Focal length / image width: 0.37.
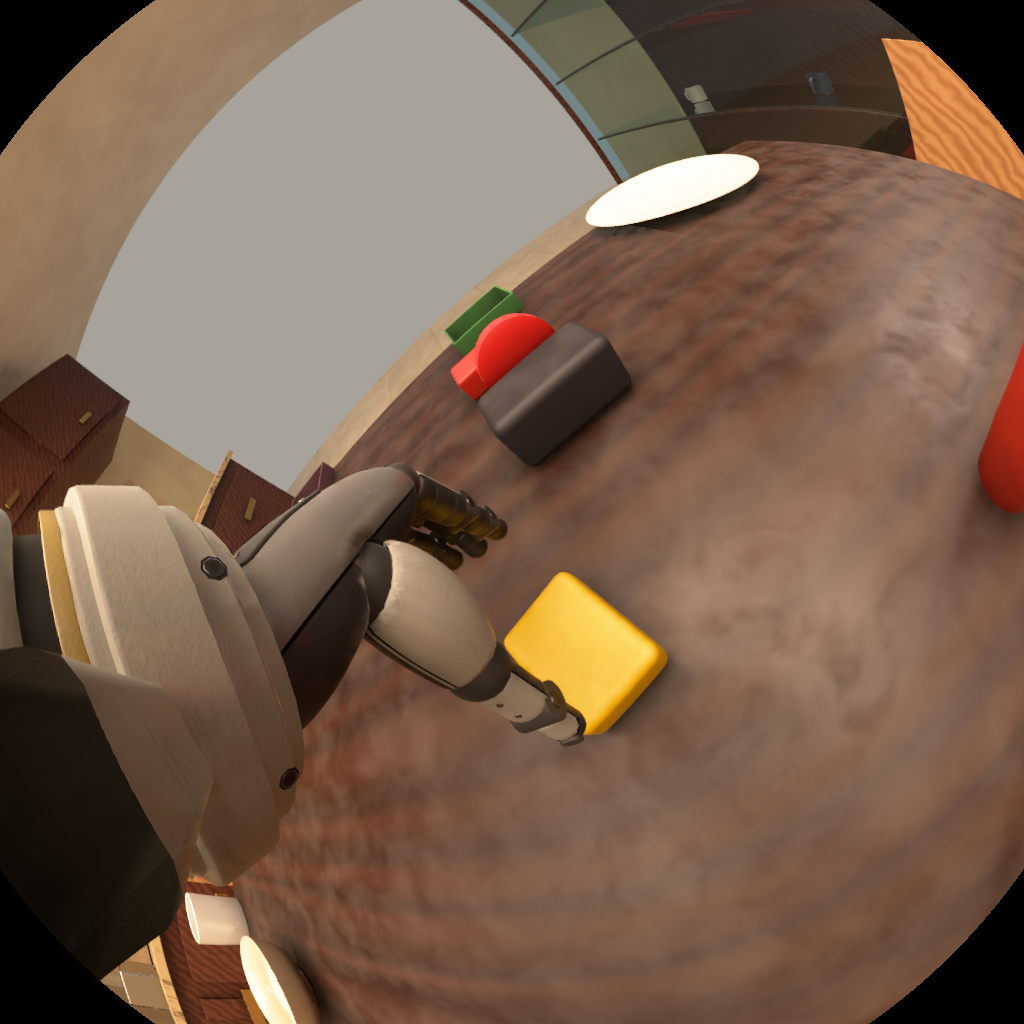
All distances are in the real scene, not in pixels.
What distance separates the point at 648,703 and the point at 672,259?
385mm

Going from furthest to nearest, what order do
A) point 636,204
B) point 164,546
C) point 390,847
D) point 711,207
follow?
point 636,204, point 711,207, point 390,847, point 164,546

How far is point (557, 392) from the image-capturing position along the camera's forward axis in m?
0.231

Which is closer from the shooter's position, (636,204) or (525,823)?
(525,823)

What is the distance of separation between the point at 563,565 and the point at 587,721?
0.097 metres

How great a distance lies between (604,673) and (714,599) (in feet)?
0.205

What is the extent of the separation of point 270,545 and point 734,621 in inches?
6.81

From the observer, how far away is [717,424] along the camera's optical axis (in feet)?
0.637

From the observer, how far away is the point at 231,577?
0.138 feet

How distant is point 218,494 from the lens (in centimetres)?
200.4

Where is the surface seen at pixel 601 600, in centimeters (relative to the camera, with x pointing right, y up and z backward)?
(4.2, -4.1, -16.9)

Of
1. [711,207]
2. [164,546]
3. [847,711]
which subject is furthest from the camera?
[711,207]

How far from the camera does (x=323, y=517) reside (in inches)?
2.81

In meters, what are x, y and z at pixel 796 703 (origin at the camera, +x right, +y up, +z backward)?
(0.117, -0.079, -0.109)

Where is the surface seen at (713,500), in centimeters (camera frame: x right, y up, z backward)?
(10.5, 0.6, -17.7)

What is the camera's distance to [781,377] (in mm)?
177

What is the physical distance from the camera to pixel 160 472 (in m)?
2.349

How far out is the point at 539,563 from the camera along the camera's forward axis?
229 millimetres

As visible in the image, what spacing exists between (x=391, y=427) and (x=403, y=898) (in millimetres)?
518

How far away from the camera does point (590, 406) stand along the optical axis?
0.805ft

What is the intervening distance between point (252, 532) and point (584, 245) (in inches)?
97.69

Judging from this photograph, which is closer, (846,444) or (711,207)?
(846,444)
